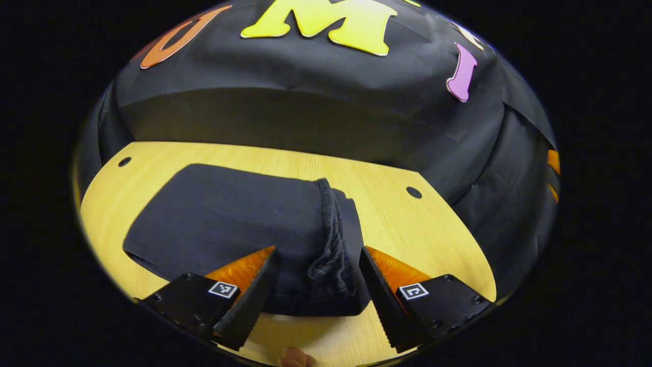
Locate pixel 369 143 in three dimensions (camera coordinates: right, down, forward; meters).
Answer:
(0.114, -0.124, 0.395)

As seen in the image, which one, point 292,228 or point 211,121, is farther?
point 211,121

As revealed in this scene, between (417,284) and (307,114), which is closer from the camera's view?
(417,284)

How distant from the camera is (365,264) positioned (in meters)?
0.120

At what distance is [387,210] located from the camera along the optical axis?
0.930 feet

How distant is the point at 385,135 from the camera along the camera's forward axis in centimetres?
37.8

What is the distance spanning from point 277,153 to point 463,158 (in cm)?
53.3

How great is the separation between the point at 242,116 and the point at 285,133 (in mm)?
113

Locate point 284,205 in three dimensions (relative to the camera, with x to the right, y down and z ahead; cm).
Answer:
(-5.6, 3.1, 22.0)

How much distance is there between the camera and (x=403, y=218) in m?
0.273

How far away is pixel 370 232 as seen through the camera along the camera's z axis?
231 mm

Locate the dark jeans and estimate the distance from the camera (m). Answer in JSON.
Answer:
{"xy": [228, 218], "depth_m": 0.176}

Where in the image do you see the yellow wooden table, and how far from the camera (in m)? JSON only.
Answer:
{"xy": [387, 214], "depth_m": 0.275}

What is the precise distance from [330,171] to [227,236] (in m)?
0.260

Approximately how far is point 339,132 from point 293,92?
0.152m

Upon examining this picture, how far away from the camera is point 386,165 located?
0.447 metres

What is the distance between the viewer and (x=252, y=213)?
195mm

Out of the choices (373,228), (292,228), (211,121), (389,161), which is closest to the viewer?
(292,228)

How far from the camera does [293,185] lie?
0.851ft
